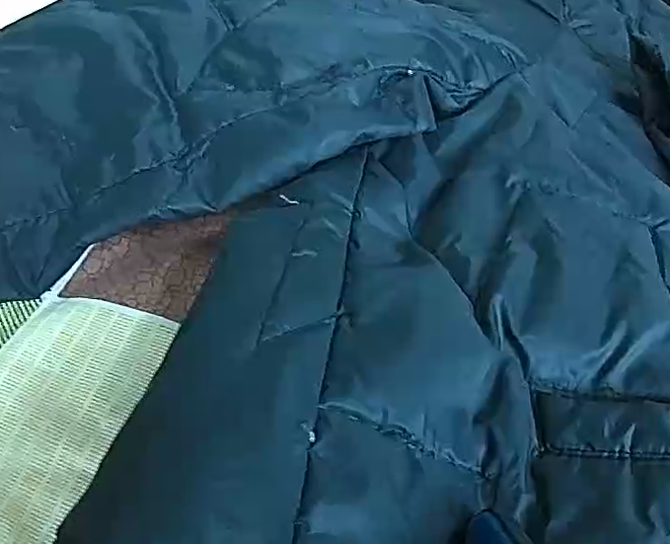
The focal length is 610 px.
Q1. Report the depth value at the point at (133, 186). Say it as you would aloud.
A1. nineteen centimetres

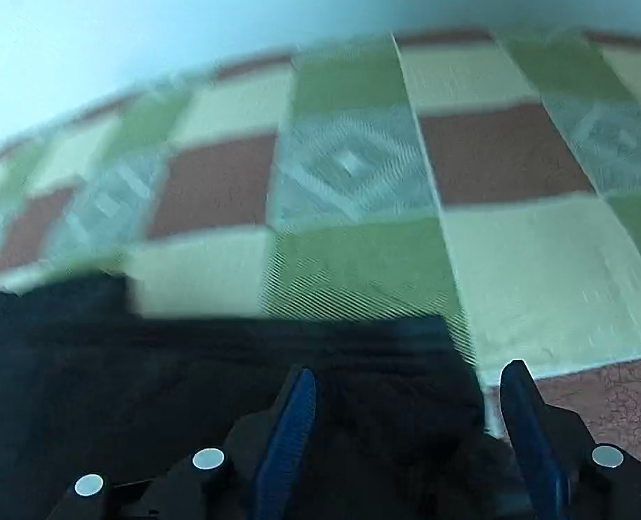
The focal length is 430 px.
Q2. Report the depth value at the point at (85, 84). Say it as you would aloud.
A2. forty-seven centimetres

